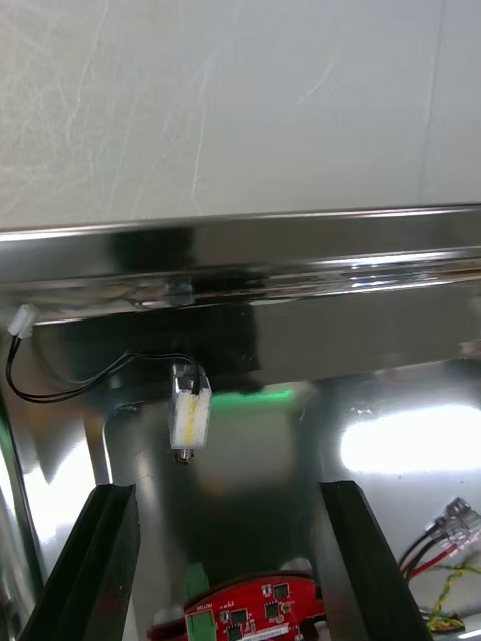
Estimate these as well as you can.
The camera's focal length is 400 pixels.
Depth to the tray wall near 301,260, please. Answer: 9.6 centimeters
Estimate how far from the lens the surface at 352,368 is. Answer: 14.3 centimeters
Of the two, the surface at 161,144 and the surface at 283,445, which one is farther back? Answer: the surface at 283,445
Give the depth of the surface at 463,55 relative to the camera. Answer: 12.2 centimeters
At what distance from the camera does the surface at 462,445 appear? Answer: 16.3 centimeters
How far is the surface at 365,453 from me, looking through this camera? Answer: 15.4 centimeters
